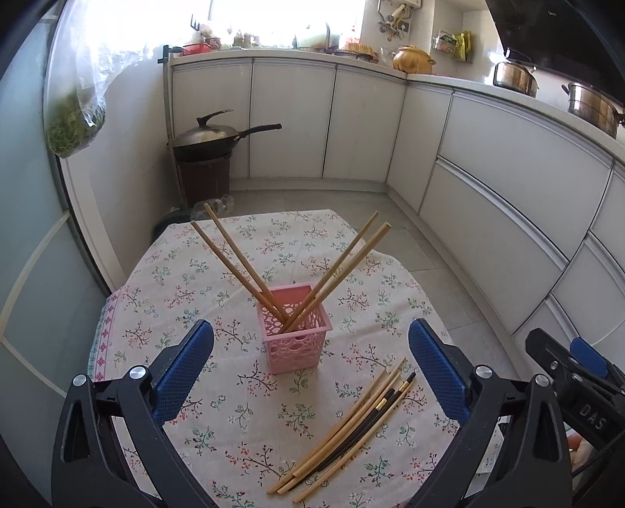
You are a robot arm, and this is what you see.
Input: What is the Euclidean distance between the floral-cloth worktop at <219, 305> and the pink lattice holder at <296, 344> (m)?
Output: ~0.180 m
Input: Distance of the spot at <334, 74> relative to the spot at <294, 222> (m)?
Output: ~0.896 m
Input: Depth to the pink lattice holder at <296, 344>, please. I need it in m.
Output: ~0.264 m
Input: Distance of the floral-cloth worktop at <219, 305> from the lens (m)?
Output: ~0.378 m
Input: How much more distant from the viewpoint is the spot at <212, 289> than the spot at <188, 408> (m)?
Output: ~0.163 m
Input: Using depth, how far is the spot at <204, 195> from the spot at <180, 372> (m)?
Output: ~1.035 m
